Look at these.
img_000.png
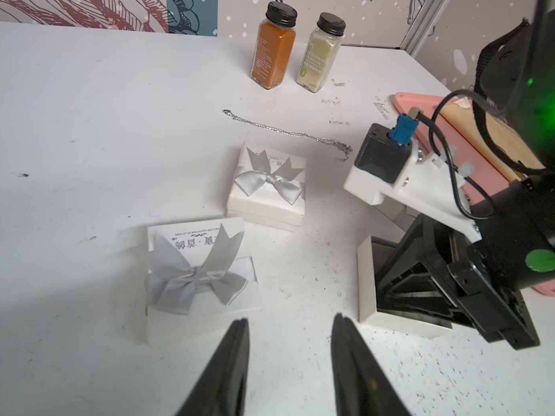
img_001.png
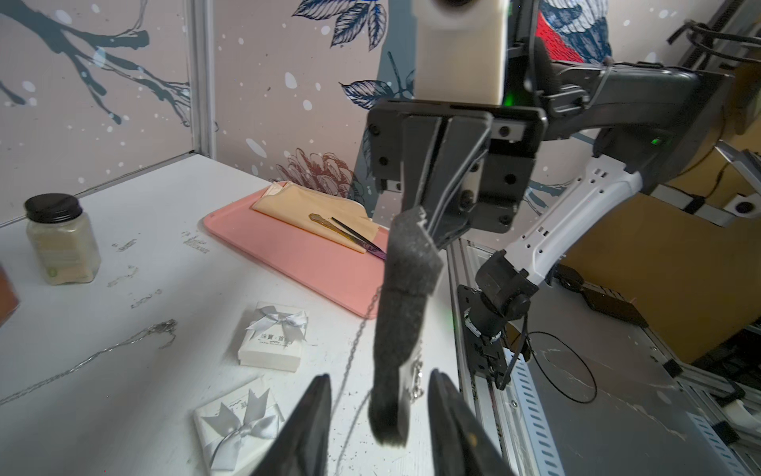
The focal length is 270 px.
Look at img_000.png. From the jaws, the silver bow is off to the left as seen in the photo.
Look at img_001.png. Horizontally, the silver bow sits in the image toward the left.
